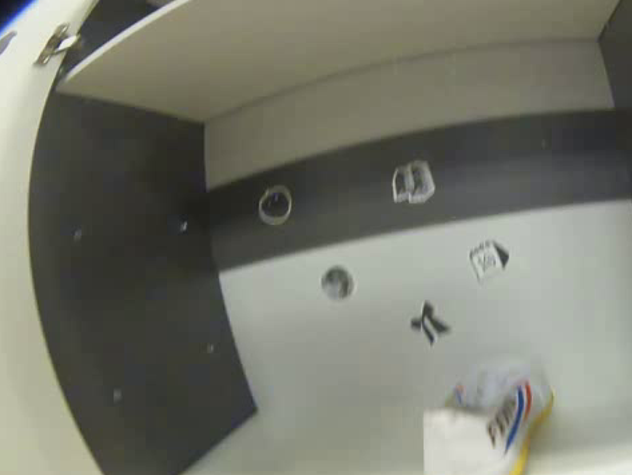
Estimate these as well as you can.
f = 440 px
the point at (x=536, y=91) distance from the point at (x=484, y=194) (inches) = 5.9
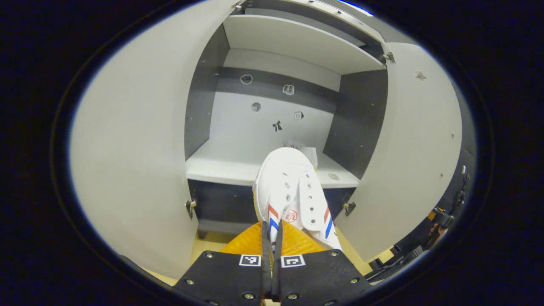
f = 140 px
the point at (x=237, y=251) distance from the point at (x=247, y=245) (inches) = 0.5
